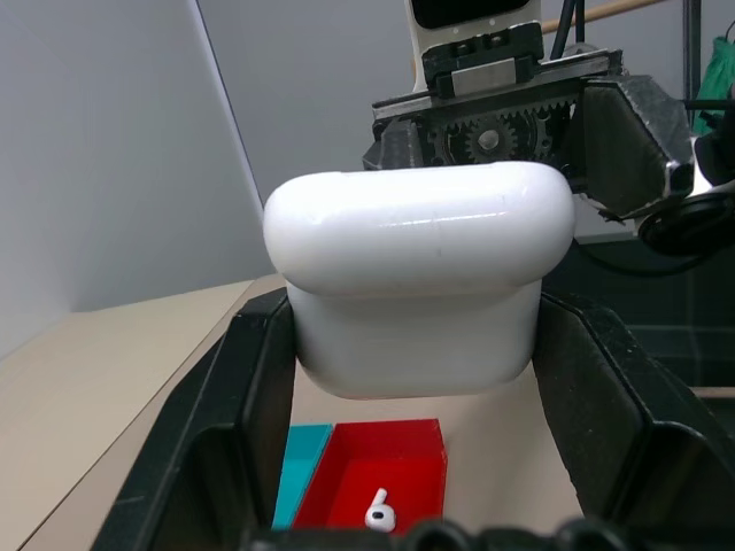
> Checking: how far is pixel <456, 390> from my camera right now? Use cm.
Roughly 9.3 cm
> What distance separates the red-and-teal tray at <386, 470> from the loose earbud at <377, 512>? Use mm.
Roughly 42 mm
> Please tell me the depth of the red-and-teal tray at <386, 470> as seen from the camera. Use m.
Roughly 0.293 m
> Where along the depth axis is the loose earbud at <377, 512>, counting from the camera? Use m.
Roughly 0.253 m
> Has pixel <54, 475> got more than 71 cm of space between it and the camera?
No
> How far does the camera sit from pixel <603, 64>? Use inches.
Roughly 5.1 in
